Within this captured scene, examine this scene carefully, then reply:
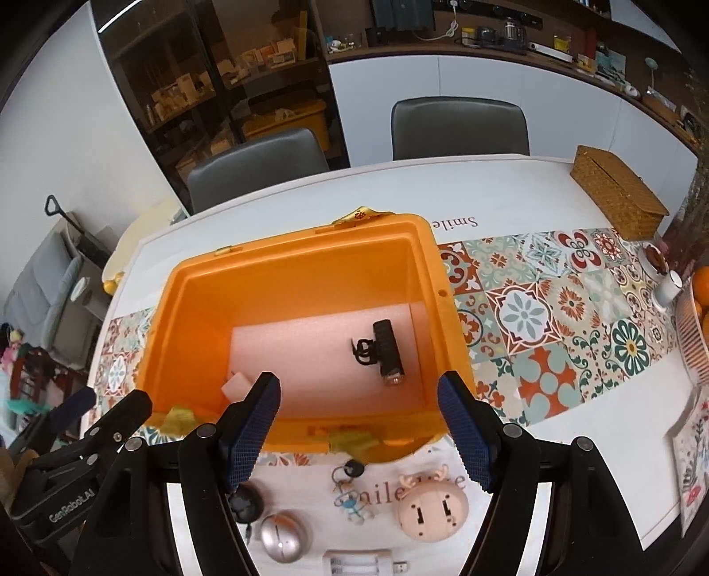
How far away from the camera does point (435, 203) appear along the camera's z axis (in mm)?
476

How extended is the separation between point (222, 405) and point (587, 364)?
49.5 cm

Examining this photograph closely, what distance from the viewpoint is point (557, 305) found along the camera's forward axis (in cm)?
32.2

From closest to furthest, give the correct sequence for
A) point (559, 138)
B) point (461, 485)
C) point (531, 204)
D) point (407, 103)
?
point (461, 485)
point (531, 204)
point (407, 103)
point (559, 138)

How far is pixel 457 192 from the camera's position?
1.599 feet

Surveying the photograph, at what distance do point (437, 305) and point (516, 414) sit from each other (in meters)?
0.193

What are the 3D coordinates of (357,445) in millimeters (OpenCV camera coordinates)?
(-1, 81, 143)

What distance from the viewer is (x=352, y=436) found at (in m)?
0.145

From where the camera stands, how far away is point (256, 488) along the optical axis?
0.260 m

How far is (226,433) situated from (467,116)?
2.453ft

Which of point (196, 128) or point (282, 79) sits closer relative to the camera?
point (196, 128)

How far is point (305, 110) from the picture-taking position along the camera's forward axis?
37.31 inches

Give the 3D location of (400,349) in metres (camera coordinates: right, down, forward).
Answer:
(0.050, 0.053, 0.322)

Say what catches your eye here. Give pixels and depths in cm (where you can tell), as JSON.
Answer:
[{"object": "white battery case", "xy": [359, 565]}, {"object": "cup", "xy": [667, 286]}, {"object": "beige deer-shaped gadget", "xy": [432, 510], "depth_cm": 19.9}, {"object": "tiled runner", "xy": [572, 319], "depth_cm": 30.8}, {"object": "open orange box", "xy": [284, 284], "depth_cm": 30.2}, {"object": "white plug charger", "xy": [237, 383], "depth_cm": 30.2}]

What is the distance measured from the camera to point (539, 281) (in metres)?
0.351

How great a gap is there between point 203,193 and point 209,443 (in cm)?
73.1

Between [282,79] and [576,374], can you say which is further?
[282,79]

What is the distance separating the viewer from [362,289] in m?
0.319
